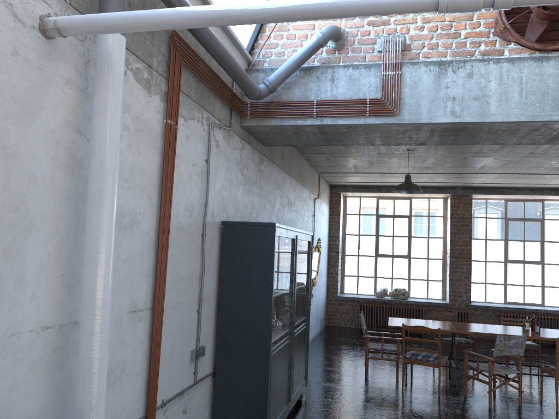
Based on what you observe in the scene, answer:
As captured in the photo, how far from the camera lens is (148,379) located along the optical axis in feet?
11.7

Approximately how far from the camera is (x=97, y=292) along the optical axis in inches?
97.9

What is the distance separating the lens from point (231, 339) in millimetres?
4788

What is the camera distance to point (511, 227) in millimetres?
13241

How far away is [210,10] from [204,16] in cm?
4

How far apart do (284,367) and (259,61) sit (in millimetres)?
3539

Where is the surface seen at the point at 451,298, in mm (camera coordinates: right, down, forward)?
(4515, 2340, 12691)

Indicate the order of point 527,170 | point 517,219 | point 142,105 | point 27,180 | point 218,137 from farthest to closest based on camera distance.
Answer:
point 517,219 > point 527,170 > point 218,137 > point 142,105 > point 27,180

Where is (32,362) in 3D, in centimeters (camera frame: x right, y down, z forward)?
(-123, 76, 241)

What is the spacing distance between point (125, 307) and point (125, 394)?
59 centimetres

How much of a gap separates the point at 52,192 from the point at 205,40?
1.96 m

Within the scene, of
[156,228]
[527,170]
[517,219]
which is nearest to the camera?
[156,228]

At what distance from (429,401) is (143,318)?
490 centimetres

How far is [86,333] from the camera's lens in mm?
2462

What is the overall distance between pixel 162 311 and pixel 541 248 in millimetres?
12244

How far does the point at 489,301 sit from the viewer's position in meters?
13.2

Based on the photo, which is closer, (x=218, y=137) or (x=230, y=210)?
(x=218, y=137)

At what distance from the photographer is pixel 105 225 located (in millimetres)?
2527

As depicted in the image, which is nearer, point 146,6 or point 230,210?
point 146,6

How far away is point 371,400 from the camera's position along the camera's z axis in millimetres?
6707

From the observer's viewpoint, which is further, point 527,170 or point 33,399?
point 527,170

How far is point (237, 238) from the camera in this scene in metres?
4.87

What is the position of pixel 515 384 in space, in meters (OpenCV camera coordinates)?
(3.86, 2.87, 7.94)
